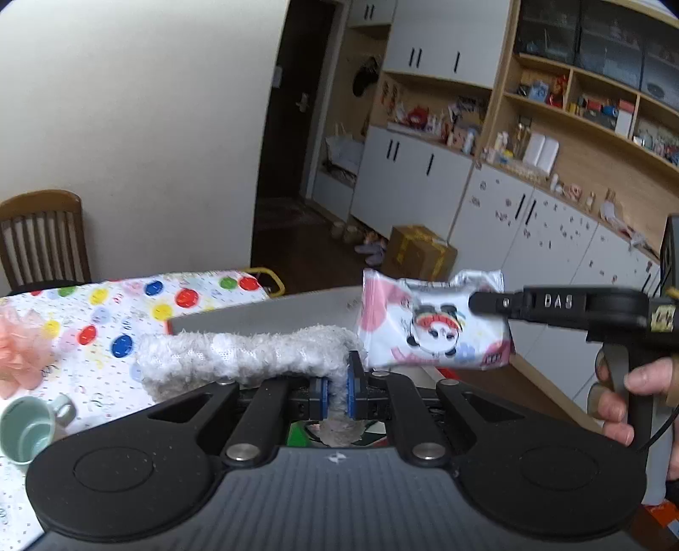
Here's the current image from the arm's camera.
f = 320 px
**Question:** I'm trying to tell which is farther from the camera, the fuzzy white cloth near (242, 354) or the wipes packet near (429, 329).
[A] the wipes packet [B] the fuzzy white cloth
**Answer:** [A]

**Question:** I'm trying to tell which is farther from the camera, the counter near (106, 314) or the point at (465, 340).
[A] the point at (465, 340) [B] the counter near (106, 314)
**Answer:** [B]

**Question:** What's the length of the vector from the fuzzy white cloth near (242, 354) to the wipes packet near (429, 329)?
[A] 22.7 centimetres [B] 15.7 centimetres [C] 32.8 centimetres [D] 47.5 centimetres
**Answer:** [B]

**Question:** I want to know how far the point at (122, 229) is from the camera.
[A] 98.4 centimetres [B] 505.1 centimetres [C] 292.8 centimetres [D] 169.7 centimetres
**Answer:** [A]

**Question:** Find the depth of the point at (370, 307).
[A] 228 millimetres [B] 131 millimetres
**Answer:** [A]

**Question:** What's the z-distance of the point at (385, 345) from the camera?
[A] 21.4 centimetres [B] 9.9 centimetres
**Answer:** [A]

